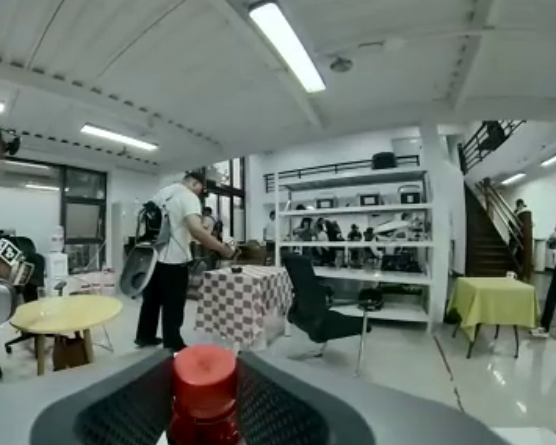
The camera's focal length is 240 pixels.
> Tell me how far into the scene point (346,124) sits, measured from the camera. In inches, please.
~143.6 inches
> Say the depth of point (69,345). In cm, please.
~88.0 centimetres
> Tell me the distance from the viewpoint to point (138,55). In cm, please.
~183.9 centimetres
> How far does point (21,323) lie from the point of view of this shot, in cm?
~58.3 centimetres
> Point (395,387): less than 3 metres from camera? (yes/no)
Yes
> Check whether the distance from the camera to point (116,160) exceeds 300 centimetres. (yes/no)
Yes
